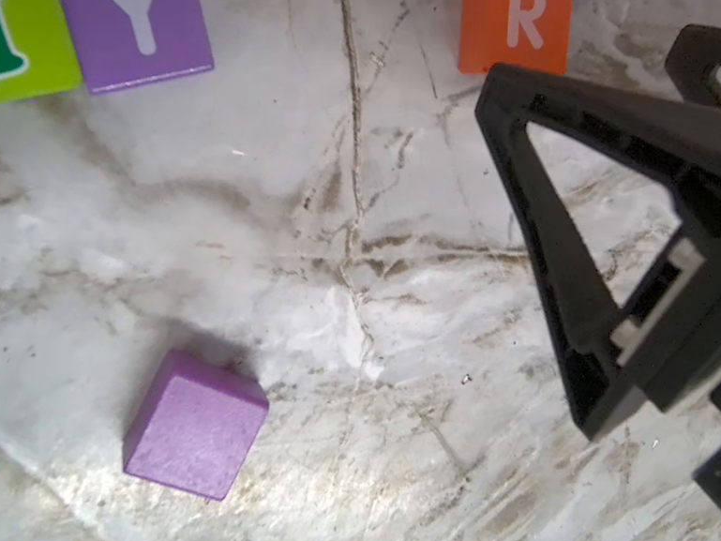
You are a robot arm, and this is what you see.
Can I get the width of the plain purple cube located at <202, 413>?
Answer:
0.032m.
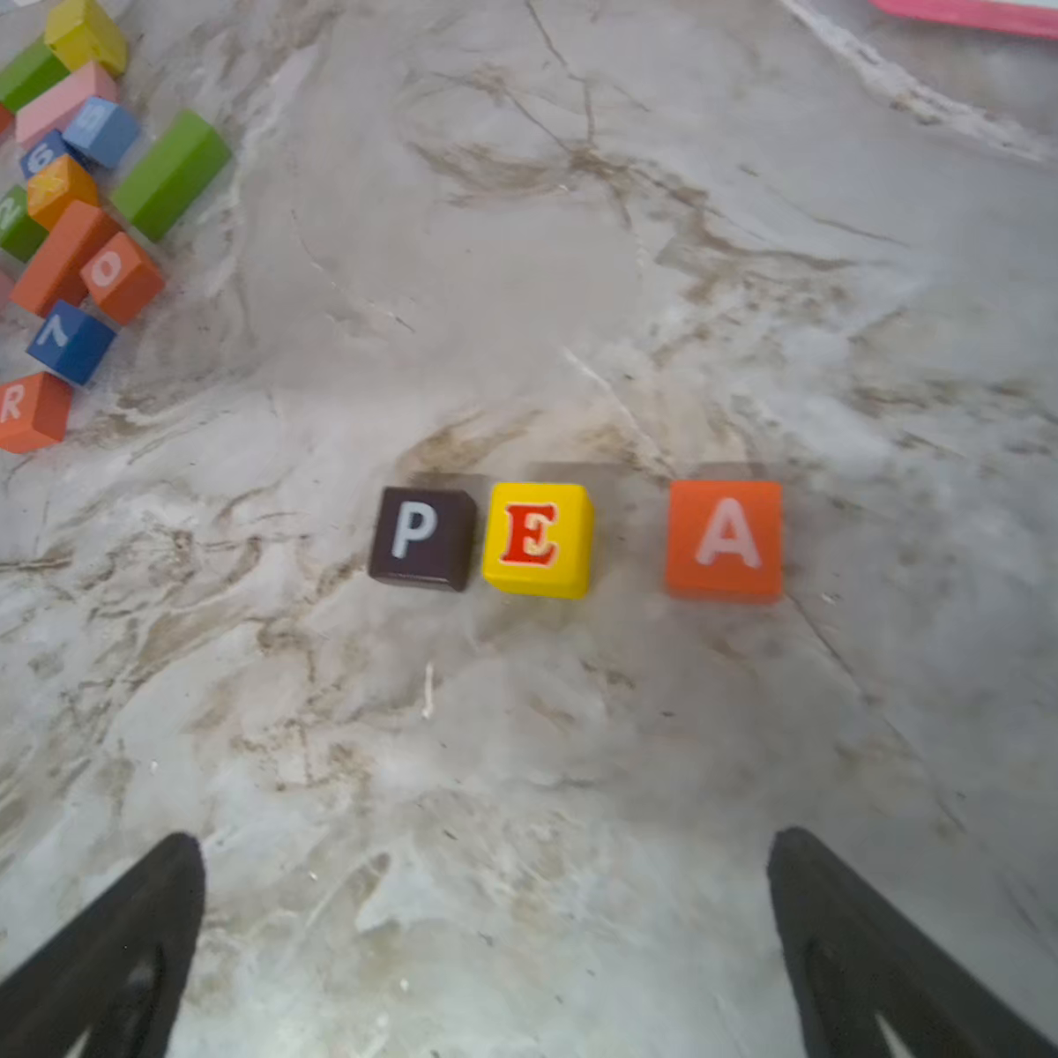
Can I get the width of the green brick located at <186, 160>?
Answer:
0.031m.
